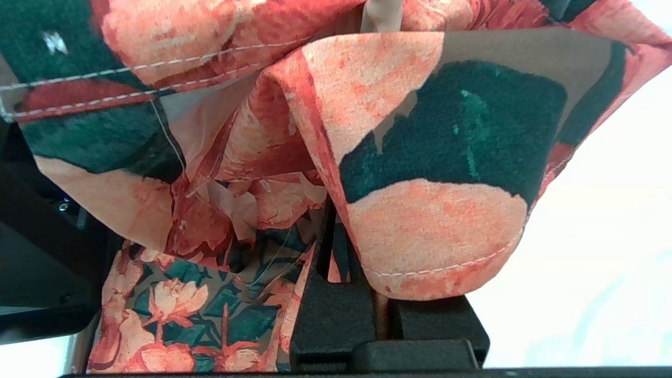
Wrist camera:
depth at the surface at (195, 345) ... 0.332 m
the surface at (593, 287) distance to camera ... 0.323 m
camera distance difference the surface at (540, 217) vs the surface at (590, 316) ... 0.050 m
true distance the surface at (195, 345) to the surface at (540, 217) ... 0.379 m
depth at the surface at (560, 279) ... 0.329 m
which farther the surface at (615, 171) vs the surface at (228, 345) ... The surface at (615, 171)
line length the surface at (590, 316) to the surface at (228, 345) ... 0.344 m
